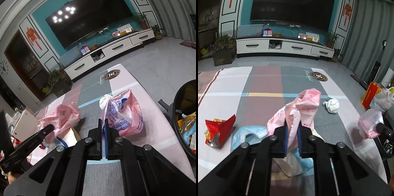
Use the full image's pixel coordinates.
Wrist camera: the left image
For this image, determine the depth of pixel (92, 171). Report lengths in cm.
The depth is 15.2 centimeters.
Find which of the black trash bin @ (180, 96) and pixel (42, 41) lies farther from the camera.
Pixel (42, 41), by depth.
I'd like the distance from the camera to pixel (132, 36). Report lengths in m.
1.396 meters, roughly.
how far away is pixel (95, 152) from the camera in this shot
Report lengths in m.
0.069 meters.
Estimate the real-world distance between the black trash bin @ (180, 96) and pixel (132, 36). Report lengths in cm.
The distance is about 177.1 centimeters.
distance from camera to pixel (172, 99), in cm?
55.1 centimeters.
